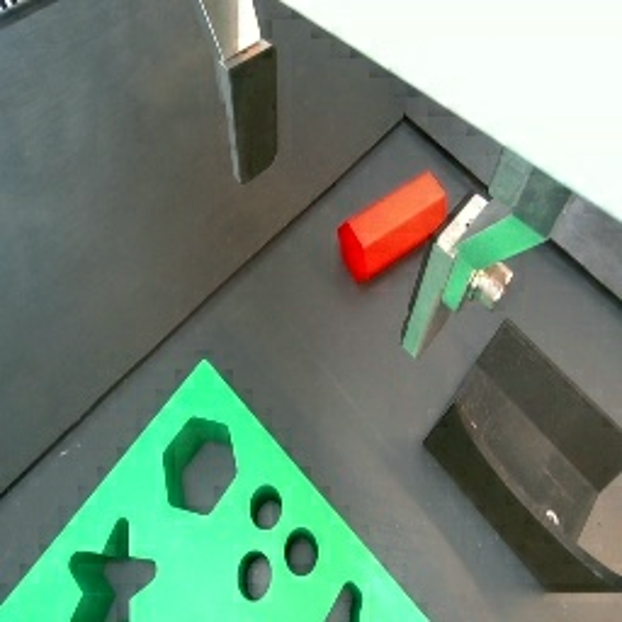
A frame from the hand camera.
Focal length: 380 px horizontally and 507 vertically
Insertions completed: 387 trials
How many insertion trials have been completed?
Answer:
387 trials
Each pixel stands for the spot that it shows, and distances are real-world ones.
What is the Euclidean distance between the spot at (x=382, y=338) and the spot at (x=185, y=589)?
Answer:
~22.4 cm
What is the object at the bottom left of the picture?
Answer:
A green board with shaped holes
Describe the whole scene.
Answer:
A red hexagonal block lies on a dark grey surface near a corner, between the two fingers of a gripper. A green board with cut-out holes, including a hexagon and several circles, sits in the lower left. A black curved part is at the right, and a pale white surface covers the upper right corner.
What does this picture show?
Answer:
It shows a gripper above a dark surface with a red hexagonal block, a green board with shaped holes and a black curved part.
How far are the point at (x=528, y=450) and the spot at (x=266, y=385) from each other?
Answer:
~22.7 cm
